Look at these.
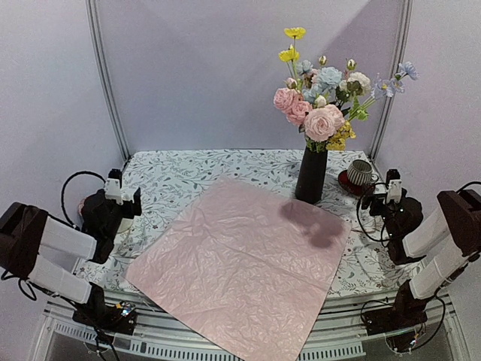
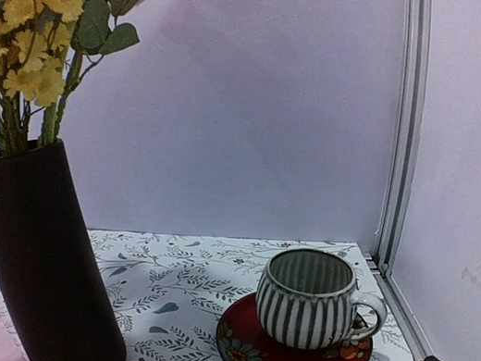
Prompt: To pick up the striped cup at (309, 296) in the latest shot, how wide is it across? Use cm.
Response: 11.4cm

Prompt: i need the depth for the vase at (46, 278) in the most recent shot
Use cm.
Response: 17.5cm

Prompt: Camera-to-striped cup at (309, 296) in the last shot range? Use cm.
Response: 25.9cm

